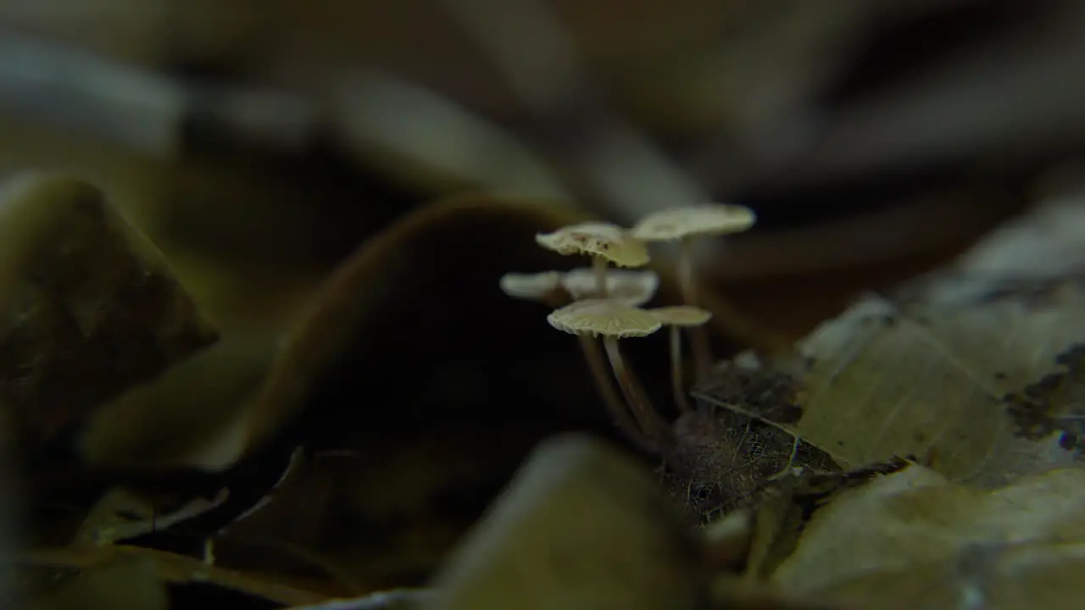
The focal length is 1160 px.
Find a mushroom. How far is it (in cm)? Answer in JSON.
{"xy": [588, 344], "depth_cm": 9.6}
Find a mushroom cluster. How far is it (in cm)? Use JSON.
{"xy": [624, 304], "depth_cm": 8.9}
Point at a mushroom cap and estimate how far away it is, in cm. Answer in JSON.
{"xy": [694, 221], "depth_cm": 9.2}
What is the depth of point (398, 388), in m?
0.103
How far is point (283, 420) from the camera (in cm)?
9.4
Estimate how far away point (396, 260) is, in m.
0.096
